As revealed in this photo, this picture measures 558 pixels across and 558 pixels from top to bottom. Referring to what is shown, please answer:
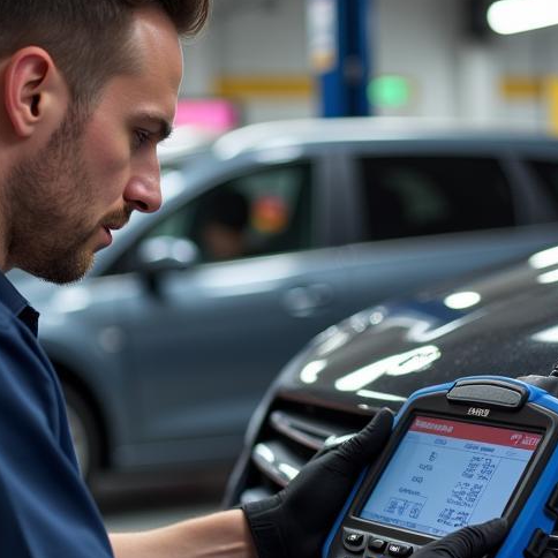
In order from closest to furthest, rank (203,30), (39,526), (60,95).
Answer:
(39,526)
(60,95)
(203,30)

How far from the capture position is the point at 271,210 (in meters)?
5.94

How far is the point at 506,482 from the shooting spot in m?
1.40

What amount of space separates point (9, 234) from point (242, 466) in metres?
0.97

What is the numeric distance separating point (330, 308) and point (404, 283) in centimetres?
34

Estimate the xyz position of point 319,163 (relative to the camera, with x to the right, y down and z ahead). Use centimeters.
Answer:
(17, -48, 601)

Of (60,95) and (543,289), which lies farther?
(543,289)

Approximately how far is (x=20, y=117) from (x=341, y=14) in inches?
232

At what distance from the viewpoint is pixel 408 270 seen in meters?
5.98

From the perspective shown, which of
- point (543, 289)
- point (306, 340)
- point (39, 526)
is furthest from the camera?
point (306, 340)

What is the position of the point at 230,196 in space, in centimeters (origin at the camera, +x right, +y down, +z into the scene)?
(-20, -33, 584)

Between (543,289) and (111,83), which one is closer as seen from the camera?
(111,83)

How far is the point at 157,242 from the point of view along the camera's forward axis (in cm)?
571

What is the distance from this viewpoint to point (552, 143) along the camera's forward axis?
21.3ft

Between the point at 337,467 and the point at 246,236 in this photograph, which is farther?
the point at 246,236

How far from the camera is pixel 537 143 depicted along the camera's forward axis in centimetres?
646

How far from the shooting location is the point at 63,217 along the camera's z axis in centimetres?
128

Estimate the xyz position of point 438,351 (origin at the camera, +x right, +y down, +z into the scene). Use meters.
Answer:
(0.20, 0.09, 1.83)

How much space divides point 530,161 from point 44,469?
5.53m

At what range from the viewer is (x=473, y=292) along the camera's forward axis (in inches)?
84.5

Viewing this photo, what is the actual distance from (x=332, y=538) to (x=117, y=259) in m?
4.17

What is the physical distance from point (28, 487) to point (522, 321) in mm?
904

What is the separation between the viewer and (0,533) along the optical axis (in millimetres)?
1014
